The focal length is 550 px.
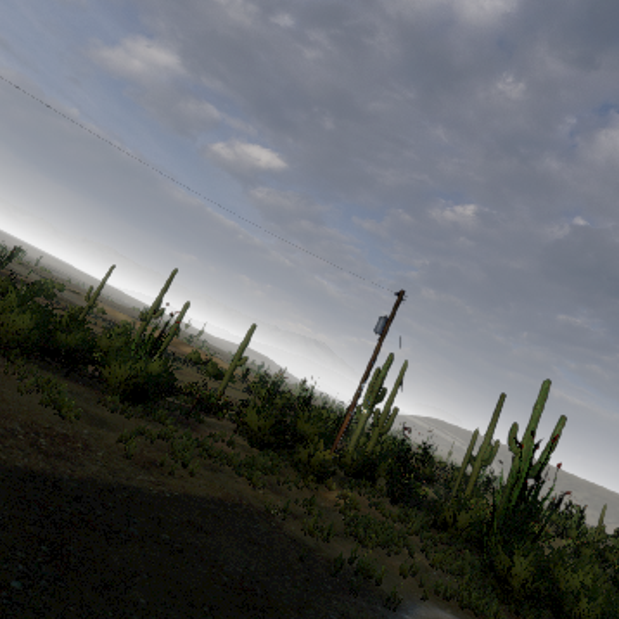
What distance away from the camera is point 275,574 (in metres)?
10.6

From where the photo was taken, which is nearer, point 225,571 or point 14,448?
point 225,571

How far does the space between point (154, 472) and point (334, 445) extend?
9.47m

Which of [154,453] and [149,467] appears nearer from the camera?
[149,467]

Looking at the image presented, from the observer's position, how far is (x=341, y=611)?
1028 centimetres

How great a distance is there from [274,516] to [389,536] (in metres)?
4.51

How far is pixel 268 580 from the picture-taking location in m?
10.2

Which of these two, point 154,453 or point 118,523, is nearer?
point 118,523

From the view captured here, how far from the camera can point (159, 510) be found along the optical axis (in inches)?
446

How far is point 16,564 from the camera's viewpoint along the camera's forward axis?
6997mm

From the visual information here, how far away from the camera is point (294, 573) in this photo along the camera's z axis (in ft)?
37.0

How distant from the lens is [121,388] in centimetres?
1952

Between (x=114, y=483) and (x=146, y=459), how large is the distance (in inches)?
129

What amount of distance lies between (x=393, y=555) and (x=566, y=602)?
4989 mm

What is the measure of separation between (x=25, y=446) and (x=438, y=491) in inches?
1439

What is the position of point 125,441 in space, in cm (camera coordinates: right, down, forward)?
(-434, 313, 1508)

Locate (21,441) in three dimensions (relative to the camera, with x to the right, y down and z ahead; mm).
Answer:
(-5235, 2367, 11800)

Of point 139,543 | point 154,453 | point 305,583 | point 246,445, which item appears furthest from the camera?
point 246,445

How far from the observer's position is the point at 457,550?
21.8m

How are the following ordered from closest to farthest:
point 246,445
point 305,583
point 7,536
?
point 7,536
point 305,583
point 246,445

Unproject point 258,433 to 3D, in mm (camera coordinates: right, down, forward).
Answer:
(-1678, 4498, 22103)

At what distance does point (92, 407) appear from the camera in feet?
56.9

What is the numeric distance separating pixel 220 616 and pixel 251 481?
29.8 ft
